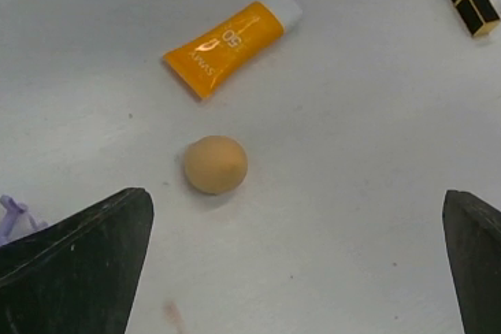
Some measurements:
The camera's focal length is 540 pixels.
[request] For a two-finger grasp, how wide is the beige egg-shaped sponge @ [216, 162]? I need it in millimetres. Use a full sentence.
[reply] The span of the beige egg-shaped sponge @ [216, 162] from edge to edge is 43 mm.
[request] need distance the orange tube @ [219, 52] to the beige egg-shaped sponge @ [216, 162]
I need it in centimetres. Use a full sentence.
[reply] As the crow flies, the orange tube @ [219, 52] to the beige egg-shaped sponge @ [216, 162] is 9.8 cm.
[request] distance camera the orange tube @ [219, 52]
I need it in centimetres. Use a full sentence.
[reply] From the viewpoint of this photo, the orange tube @ [219, 52] is 40.1 cm away.
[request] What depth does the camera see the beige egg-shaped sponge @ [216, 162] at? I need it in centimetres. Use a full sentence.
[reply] The range from the camera to the beige egg-shaped sponge @ [216, 162] is 34.4 cm.
